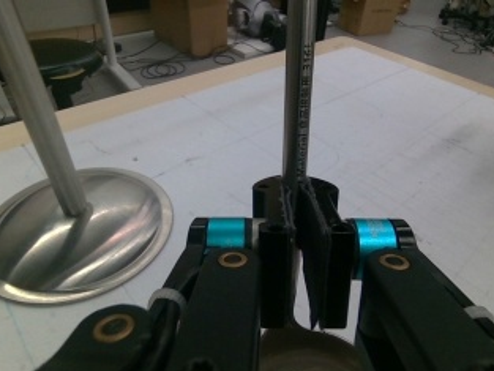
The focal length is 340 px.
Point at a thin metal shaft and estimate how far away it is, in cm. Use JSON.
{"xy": [8, 48], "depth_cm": 18.0}
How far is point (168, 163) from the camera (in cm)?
35.4
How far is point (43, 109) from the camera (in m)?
0.21
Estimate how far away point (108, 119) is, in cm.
41.0
